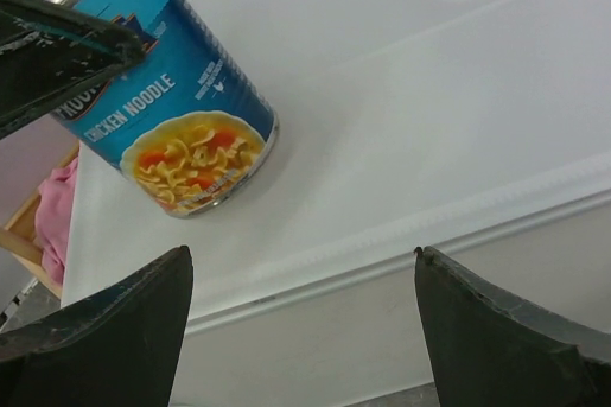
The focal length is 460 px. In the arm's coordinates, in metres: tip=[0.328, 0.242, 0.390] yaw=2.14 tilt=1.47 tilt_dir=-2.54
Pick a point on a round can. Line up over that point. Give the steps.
Round can: pixel (182, 125)
Going straight down, the gripper lands at: (352, 328)
Offset right in the picture ≈ -0.056 m
Offset up in the picture ≈ 0.077 m
Picture right, in the arm's axes = (cos(yaw), sin(yaw)) = (cos(2.14), sin(2.14)) = (-0.539, 0.842)
Picture up, in the arm's axes = (-sin(yaw), cos(yaw)) = (-0.842, -0.539)
Move = offset right · picture right + offset up · picture up = -0.056 · (-0.539, 0.842) + 0.077 · (-0.842, -0.539) = (-0.035, -0.089) m
New position = tip + move = (0.328, 0.242) + (-0.035, -0.089) = (0.293, 0.153) m
Length of the move = √((-0.035)² + (-0.089)²) = 0.096 m
Lined up before the move (within 0.02 m)? 0.096 ≥ 0.02, so no
